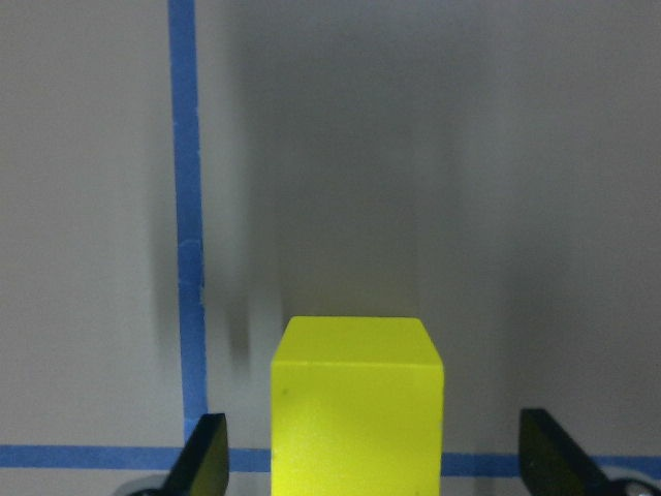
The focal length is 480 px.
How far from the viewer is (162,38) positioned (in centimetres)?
17.4

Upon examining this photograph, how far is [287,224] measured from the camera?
0.592 ft

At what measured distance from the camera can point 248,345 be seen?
7.35 inches

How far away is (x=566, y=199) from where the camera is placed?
176 mm

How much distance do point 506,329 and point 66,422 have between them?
0.178 m

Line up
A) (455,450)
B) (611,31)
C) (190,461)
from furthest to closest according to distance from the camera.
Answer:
(455,450), (611,31), (190,461)

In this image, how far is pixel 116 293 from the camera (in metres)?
0.186

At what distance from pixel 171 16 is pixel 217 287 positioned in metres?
0.101

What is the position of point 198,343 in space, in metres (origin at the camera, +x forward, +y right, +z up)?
(0.187, -0.053, -0.037)

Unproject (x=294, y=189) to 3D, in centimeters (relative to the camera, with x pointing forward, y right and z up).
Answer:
(17.9, -1.4, 2.3)

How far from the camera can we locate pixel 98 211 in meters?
0.182

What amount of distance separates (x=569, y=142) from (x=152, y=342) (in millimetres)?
174

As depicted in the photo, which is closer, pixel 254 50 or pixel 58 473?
pixel 254 50

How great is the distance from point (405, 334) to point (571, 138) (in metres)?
0.093

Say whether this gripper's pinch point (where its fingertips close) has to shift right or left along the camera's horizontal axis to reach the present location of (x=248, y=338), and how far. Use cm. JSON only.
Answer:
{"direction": "left", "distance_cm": 4.5}

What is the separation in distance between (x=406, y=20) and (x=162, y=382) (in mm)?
165

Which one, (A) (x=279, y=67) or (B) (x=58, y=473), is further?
(B) (x=58, y=473)

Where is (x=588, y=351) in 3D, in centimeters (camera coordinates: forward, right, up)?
(18.3, 9.7, -3.9)

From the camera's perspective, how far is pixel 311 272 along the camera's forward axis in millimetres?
182

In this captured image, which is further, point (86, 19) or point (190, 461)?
point (86, 19)

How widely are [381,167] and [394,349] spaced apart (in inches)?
2.66

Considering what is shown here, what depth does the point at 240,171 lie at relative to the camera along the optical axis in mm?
179

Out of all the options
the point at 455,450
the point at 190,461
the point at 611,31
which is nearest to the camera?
the point at 190,461

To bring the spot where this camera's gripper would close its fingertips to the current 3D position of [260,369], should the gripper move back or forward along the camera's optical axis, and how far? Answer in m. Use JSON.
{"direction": "forward", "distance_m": 0.027}

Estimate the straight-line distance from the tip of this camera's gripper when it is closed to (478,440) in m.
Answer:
0.056

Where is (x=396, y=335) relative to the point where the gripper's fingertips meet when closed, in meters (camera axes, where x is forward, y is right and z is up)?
(0.002, 0.009, 0.028)

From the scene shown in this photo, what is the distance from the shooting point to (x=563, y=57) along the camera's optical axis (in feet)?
0.559
